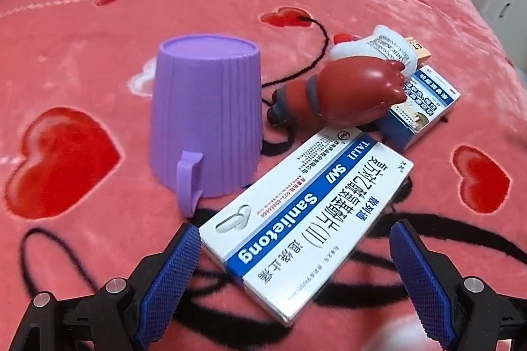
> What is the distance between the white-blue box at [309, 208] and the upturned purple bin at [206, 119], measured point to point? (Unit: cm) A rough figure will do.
6 cm
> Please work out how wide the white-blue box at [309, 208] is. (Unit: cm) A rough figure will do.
6 cm
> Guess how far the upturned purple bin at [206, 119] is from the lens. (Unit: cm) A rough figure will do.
13 cm
